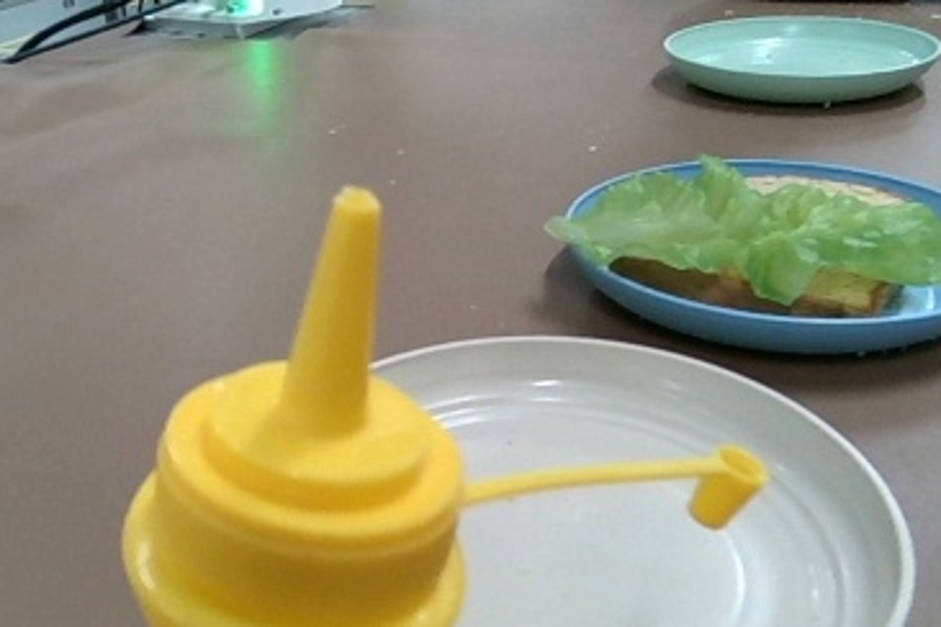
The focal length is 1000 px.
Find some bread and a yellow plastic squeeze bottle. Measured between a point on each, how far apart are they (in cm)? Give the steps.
Bread: at (836, 294), depth ≈ 41.6 cm
Yellow plastic squeeze bottle: at (294, 566), depth ≈ 11.2 cm
Offset across the image ≈ 22.2 cm
Depth offset = 41.6 - 11.2 = 30.4 cm
Distance = sqrt(offset across the image^2 + depth offset^2) = sqrt(22.2^2 + 30.4^2) = 37.6 cm
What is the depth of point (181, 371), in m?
0.440
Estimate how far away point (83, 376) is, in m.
0.441
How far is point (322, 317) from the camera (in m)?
0.113
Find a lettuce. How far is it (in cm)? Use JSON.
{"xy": [705, 219], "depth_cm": 44.5}
